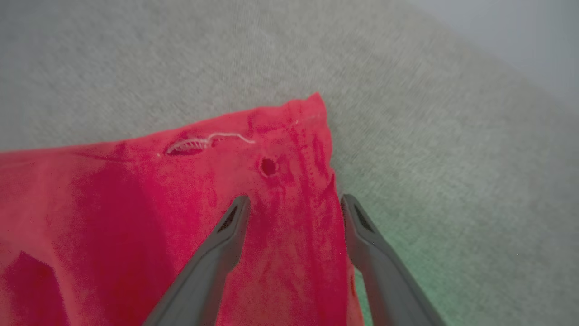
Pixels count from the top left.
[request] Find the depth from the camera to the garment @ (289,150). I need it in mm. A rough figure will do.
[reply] 116
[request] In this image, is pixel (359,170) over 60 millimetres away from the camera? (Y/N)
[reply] Y
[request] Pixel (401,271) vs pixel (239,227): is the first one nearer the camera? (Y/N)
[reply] Y
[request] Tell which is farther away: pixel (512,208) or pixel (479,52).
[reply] pixel (479,52)
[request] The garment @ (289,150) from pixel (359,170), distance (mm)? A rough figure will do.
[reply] 38
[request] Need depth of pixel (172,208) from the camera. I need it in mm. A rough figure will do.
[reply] 113
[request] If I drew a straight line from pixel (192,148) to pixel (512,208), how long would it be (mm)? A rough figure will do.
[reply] 169
